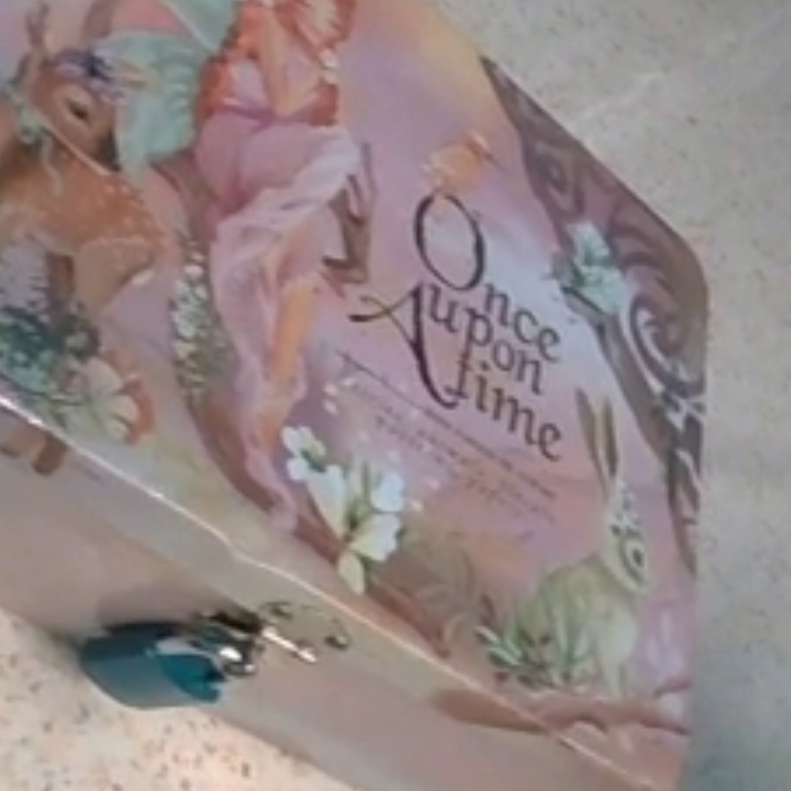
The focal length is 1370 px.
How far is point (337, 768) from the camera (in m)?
0.366
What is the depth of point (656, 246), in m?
0.418
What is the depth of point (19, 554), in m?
0.292
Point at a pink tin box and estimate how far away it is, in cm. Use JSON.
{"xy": [187, 306], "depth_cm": 28.0}
